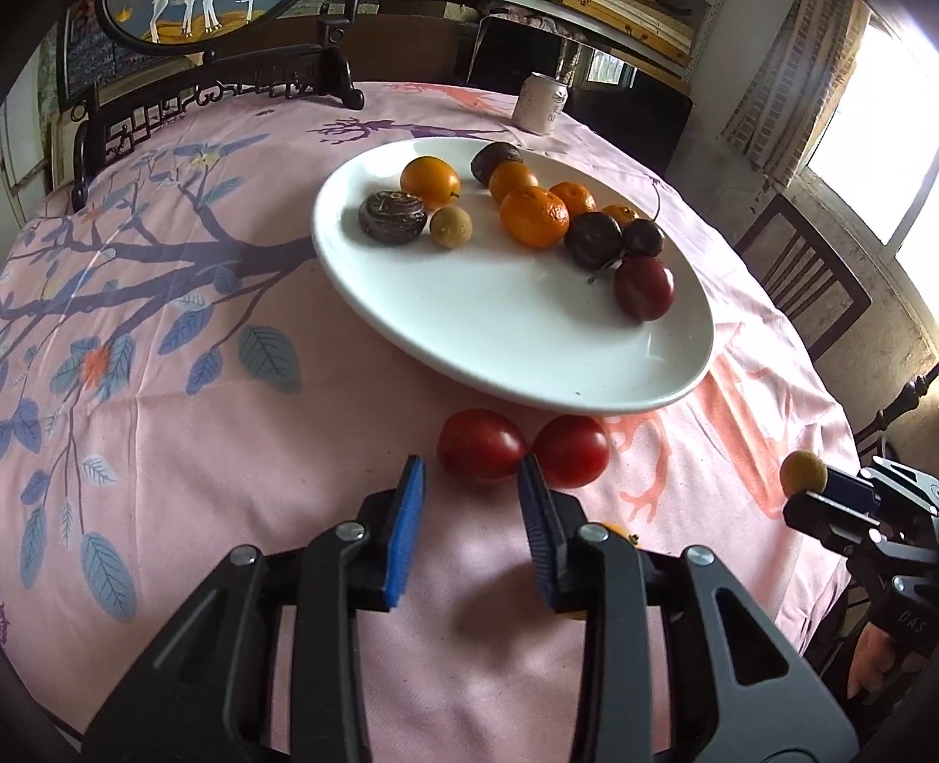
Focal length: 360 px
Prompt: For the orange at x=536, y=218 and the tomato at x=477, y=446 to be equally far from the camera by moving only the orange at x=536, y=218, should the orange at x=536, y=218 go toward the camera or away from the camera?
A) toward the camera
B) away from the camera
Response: A

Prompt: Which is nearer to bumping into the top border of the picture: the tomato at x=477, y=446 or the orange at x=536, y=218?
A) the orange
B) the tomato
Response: A

